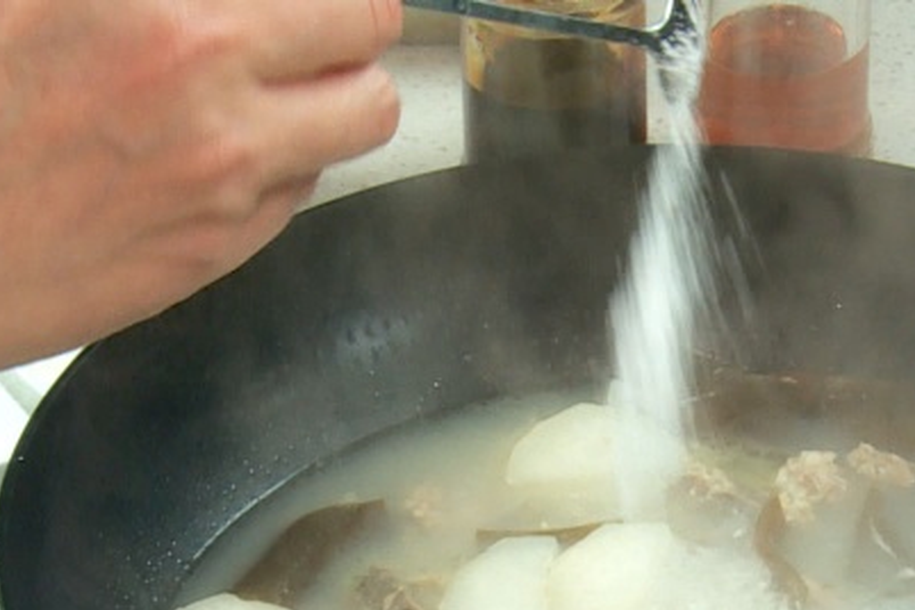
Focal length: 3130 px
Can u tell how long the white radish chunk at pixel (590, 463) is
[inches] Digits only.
1.8

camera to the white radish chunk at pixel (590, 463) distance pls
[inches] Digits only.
31.8

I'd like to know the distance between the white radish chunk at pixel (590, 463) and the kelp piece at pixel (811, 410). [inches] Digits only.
2.4

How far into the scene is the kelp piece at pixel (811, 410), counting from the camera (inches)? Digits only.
32.4

